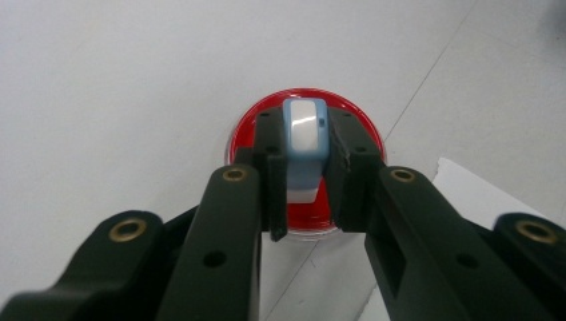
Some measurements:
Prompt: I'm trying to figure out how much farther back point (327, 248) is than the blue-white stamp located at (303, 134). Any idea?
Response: around 33 millimetres

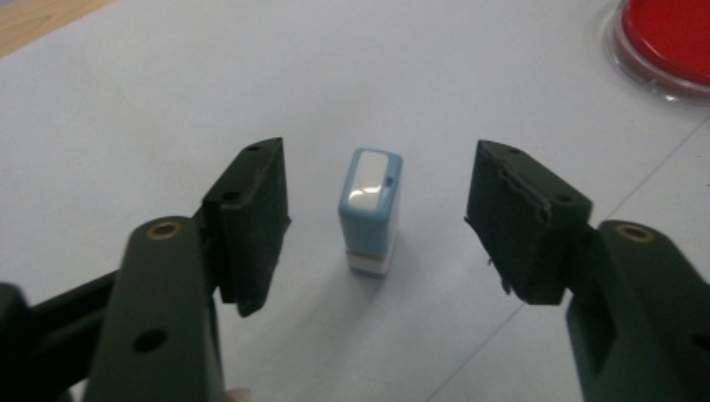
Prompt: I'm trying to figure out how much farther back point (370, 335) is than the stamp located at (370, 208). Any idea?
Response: around 41 millimetres

